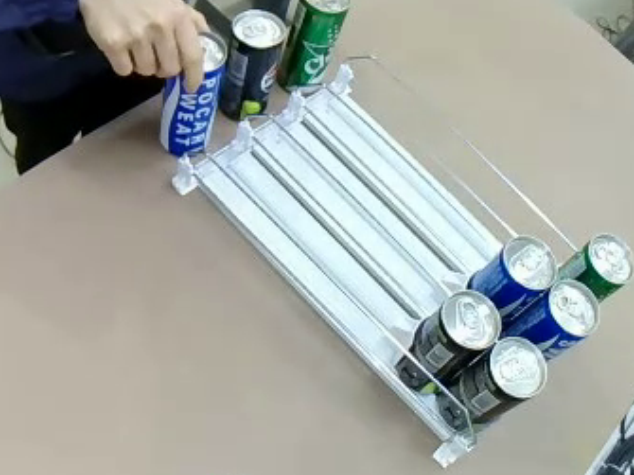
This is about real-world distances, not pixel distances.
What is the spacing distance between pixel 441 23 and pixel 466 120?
0.172 metres

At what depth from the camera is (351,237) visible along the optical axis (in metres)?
0.685

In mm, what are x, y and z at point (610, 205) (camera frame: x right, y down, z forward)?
(368, -46, 812)

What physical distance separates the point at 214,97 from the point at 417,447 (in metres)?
0.373

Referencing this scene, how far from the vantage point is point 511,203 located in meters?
0.769

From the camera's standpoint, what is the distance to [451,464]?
23.57 inches

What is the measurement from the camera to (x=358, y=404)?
1.995 feet

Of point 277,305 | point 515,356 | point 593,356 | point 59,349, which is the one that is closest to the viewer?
point 515,356

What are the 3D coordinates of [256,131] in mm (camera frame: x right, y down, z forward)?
(-65, -112, 719)

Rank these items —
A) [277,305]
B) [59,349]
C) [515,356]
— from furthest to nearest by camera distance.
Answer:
[277,305], [59,349], [515,356]

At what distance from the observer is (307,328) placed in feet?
2.074

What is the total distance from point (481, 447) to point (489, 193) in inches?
11.63

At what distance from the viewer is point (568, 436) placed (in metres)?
0.640

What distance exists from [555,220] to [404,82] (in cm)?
24.8

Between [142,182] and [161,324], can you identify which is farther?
[142,182]

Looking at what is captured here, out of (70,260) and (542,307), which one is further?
(70,260)

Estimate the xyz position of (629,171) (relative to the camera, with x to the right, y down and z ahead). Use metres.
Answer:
(0.417, -0.096, 0.855)

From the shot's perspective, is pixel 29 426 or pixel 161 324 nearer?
pixel 29 426

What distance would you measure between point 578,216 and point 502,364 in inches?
13.46

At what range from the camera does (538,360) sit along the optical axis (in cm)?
52.6

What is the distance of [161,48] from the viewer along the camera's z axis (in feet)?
1.812

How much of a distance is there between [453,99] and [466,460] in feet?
1.457

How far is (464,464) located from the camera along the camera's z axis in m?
0.602
